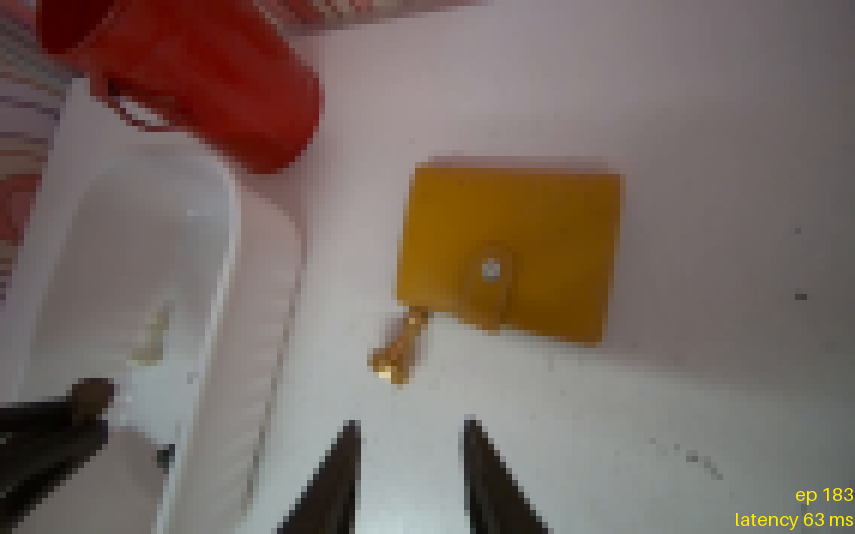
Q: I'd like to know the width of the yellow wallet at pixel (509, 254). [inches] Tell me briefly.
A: 4.2 inches, roughly.
